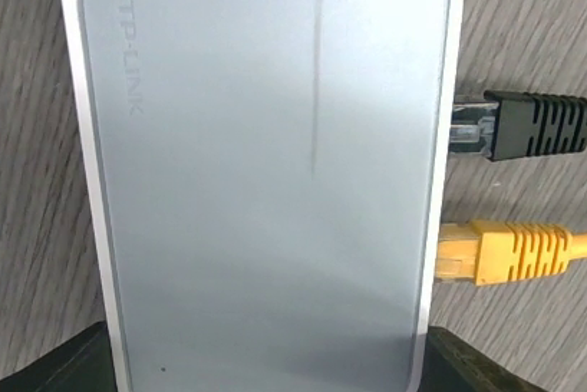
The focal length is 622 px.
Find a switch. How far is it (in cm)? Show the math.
Location: (263, 172)
Endpoints: (87, 181), (444, 177)
Size in pixels = sqrt((444 - 87)**2 + (181 - 177)**2) = 357 px
Real size ~ 6.9 cm
Distance = focal length * real size / size in pixels = 622 * 6.9 / 357 = 12.0 cm
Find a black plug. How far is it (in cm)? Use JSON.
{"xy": [529, 128], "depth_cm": 13.1}
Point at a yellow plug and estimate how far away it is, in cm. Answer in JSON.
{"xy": [508, 251], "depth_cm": 13.8}
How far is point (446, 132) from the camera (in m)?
0.118
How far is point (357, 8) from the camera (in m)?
0.108
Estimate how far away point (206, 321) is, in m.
0.132
